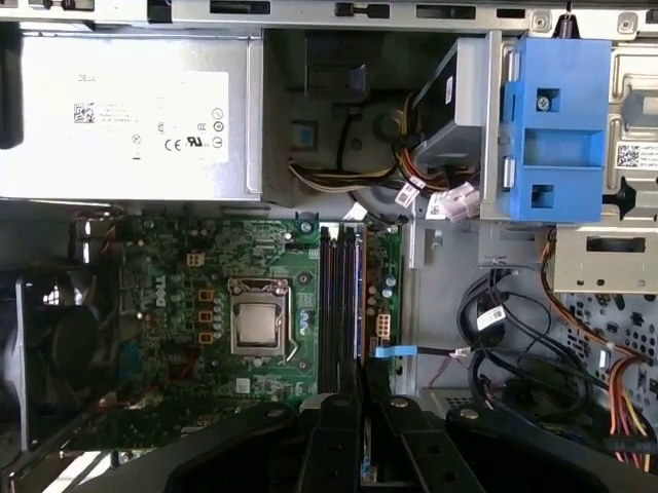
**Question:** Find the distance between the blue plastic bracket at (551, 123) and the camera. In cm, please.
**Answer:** 18.1 cm

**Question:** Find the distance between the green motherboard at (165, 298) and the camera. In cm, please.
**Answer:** 34.6 cm

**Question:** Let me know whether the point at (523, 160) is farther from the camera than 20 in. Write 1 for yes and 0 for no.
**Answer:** 0

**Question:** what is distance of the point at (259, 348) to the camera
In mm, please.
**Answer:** 344 mm

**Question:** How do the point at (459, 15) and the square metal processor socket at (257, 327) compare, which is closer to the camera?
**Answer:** the point at (459, 15)

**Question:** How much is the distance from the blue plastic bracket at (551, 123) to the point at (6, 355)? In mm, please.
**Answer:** 290 mm

